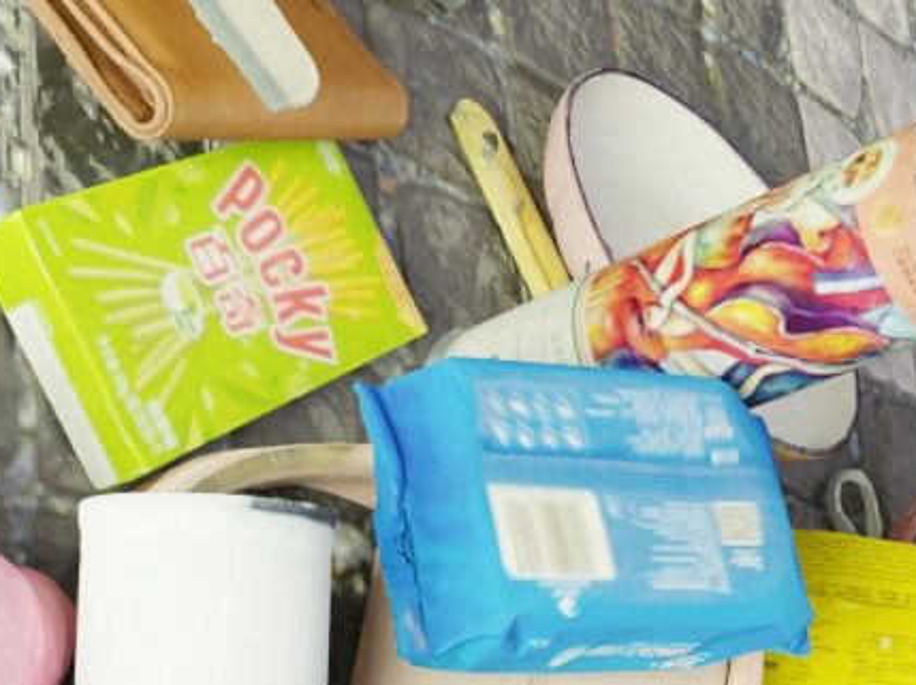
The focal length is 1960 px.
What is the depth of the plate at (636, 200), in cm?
84.0
